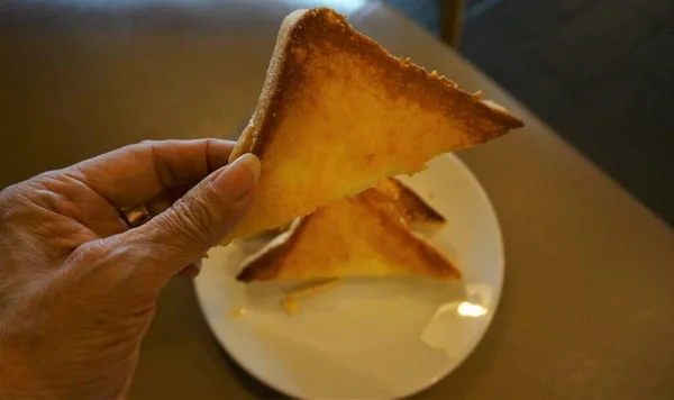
> Give me the range from the camera to the toasted bread slice at x=348, y=118. Use centimetres. Digits only.
37.5
